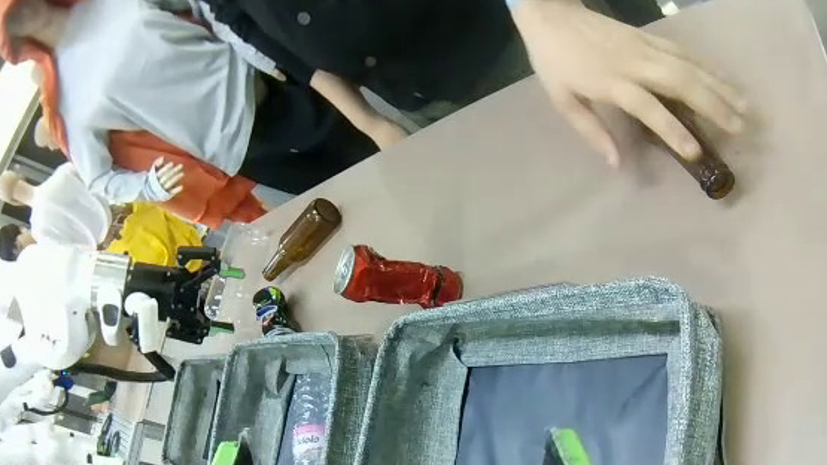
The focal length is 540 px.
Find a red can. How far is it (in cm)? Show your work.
Pixel: (368, 276)
Opposite edges: (393, 303), (404, 260)
Apparent size = sqrt((404 - 393)**2 + (303 - 260)**2) = 44 px
Physical size ~ 4.4 cm
Distance = focal length * physical size / apparent size = 540 * 4.4 / 44 = 54.0 cm
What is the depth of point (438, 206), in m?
0.641
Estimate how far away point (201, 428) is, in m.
1.005
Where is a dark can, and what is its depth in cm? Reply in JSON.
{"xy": [274, 318], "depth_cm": 83.8}
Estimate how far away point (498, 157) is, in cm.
58.0
